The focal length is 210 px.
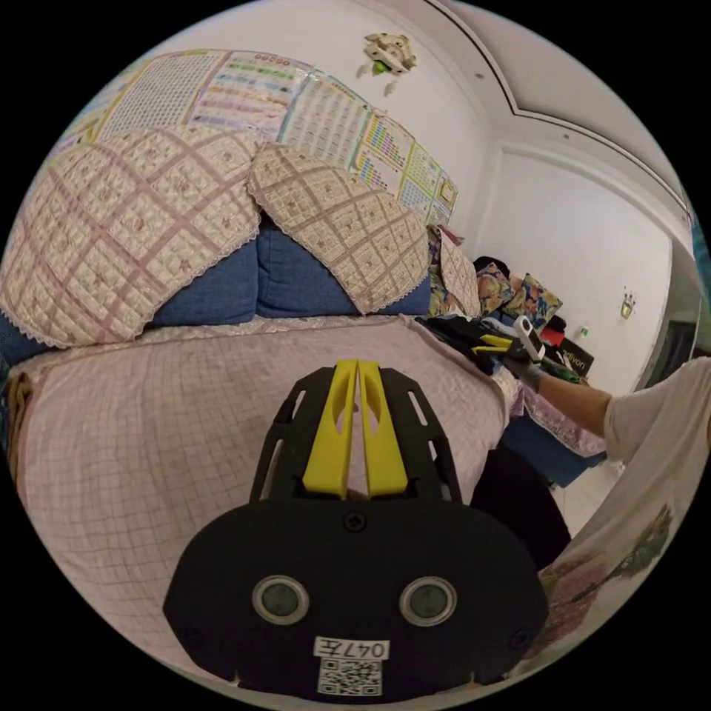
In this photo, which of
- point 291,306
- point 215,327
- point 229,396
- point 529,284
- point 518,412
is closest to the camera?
point 229,396

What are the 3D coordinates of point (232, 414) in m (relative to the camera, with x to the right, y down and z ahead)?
(-0.256, 0.110, 0.374)

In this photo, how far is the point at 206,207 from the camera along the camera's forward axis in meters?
0.474

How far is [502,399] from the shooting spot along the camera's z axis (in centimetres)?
80.1

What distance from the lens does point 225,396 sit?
40.4cm

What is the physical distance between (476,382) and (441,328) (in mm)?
418

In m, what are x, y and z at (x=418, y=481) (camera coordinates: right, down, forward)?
(0.021, 0.041, 0.062)

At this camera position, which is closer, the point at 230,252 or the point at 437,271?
the point at 230,252

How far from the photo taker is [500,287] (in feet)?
8.005

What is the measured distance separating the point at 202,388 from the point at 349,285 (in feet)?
2.558

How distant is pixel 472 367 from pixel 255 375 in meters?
0.950

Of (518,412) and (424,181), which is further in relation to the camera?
(424,181)

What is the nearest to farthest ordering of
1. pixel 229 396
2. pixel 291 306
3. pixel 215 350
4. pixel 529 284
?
pixel 229 396 < pixel 215 350 < pixel 291 306 < pixel 529 284

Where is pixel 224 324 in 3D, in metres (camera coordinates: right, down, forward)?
(-0.502, -0.135, 0.688)

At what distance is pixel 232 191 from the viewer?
20.82 inches

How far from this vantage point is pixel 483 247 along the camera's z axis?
108.60 inches

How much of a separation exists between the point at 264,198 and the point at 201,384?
0.748 m

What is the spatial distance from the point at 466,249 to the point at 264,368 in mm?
3550

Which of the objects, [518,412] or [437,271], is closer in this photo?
[518,412]

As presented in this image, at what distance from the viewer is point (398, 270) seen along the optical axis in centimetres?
120.7

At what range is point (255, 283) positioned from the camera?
0.742m

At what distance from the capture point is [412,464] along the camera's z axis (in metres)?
0.067

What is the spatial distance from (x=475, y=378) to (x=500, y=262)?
2.887 m
